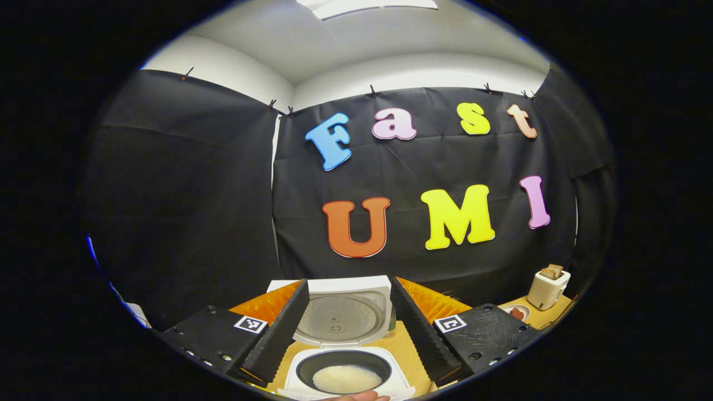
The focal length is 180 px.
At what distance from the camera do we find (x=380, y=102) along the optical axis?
86.9cm

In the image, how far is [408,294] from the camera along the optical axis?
115mm

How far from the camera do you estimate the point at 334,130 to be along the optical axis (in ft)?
2.971

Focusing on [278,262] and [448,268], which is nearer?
[448,268]

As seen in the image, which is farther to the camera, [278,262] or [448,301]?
[278,262]

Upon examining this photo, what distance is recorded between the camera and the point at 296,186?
900 mm

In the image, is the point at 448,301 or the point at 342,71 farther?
the point at 342,71

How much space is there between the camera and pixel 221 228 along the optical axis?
24.37 inches

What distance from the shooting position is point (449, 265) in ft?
2.202

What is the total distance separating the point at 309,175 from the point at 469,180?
0.785 metres

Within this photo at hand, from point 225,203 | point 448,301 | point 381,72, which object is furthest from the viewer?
point 381,72

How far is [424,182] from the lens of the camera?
74.2 cm

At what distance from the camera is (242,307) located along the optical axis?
0.080 meters

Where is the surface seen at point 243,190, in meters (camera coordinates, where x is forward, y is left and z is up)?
(0.764, 0.567, 0.071)

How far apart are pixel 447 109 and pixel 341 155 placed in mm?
658

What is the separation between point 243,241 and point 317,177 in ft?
1.708

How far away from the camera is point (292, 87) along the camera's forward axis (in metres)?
1.446

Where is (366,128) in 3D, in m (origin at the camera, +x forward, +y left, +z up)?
(0.855, -0.053, 0.440)

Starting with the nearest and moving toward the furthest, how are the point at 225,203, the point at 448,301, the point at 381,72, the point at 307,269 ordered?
the point at 448,301 < the point at 225,203 < the point at 307,269 < the point at 381,72

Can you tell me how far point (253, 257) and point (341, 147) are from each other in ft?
2.548

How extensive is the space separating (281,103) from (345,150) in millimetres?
1055

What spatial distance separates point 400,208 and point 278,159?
29.82 inches

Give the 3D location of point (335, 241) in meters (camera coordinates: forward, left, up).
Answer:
(0.797, 0.099, -0.206)
